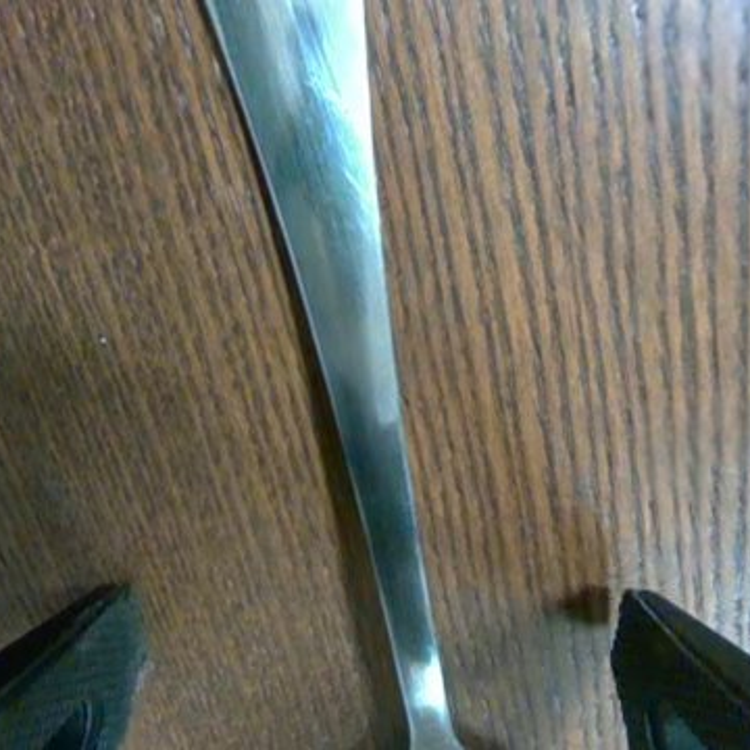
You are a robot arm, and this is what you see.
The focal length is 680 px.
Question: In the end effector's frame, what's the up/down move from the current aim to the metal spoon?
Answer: Jog 2.9 inches up.

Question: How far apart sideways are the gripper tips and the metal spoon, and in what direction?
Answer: 0.3 inches left to line up with the metal spoon.

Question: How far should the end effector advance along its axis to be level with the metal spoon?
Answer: Something like 0.4 inches.

